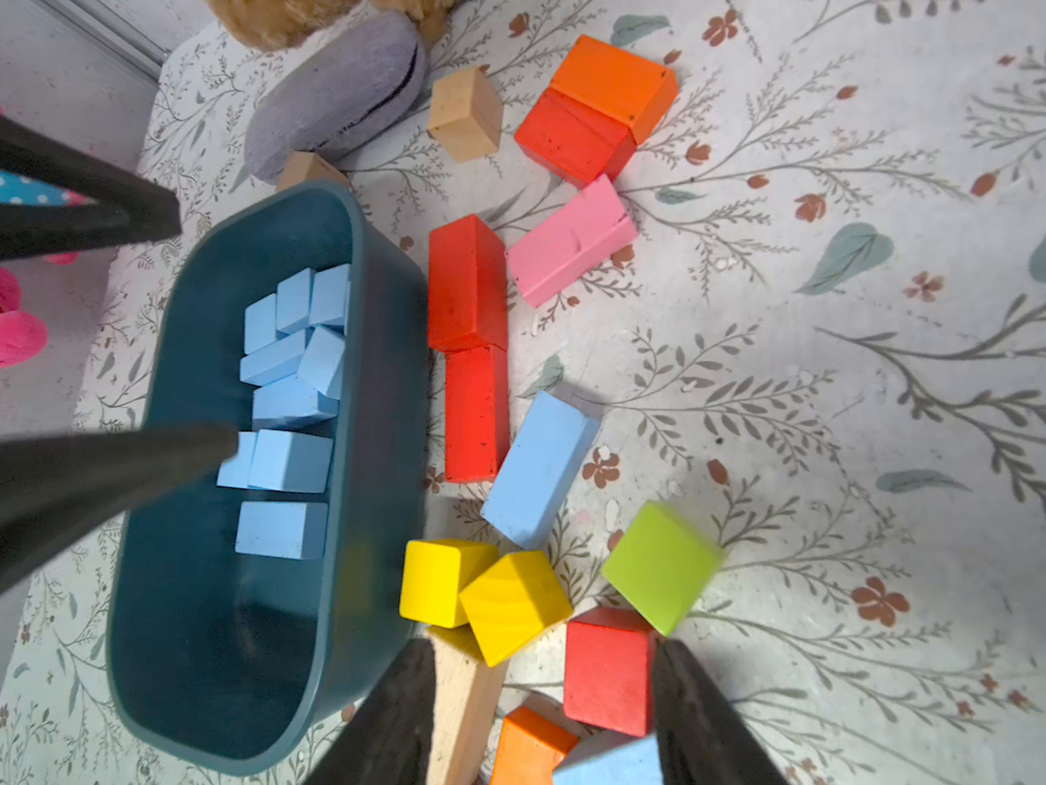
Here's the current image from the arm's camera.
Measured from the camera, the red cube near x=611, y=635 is 16.0 cm away.
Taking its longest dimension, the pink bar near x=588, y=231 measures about 5.9 cm.
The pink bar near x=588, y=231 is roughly 3.1 cm across.
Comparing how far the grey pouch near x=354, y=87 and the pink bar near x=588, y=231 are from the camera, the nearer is the pink bar.
